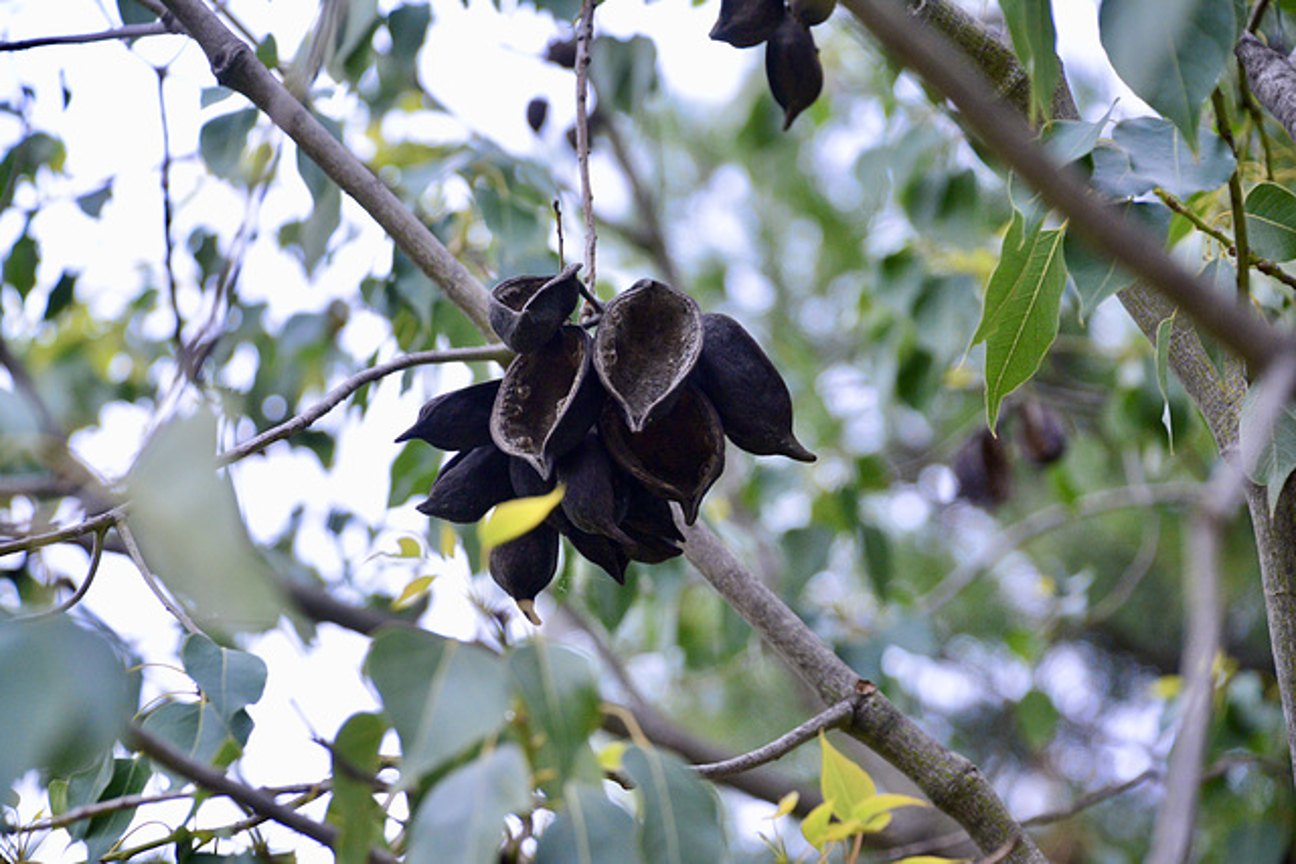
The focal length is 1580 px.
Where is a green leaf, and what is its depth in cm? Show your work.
Position in the image: (1021, 310)
Endpoints: (993, 427), (1039, 229)
Apparent size = √((1039 - 993)² + (427 - 229)²) = 203 px
True size ≈ 8.2 cm
Depth = focal length × true size / apparent size = 1580 × 8.2 / 203 = 63.8 cm
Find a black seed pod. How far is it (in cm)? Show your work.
Position in the image: (547, 401)
Endpoints: (519, 458), (582, 330)
Apparent size = √((582 - 519)² + (458 - 330)²) = 143 px
True size ≈ 5.4 cm
Depth = focal length × true size / apparent size = 1580 × 5.4 / 143 = 59.7 cm
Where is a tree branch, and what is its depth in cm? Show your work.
Position in the image: (780, 743)
Endpoints: (701, 775), (853, 709)
Apparent size = √((853 - 701)² + (775 - 709)²) = 166 px
True size ≈ 6.3 cm
Depth = focal length × true size / apparent size = 1580 × 6.3 / 166 = 60.0 cm
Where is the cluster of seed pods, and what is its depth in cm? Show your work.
Position in the image: (600, 423)
Endpoints: (422, 504), (766, 359)
Apparent size = √((766 - 422)² + (504 - 359)²) = 373 px
True size ≈ 14.0 cm
Depth = focal length × true size / apparent size = 1580 × 14.0 / 373 = 59.3 cm
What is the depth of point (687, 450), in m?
0.593
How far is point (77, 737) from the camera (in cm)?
44.2
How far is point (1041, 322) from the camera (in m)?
0.633
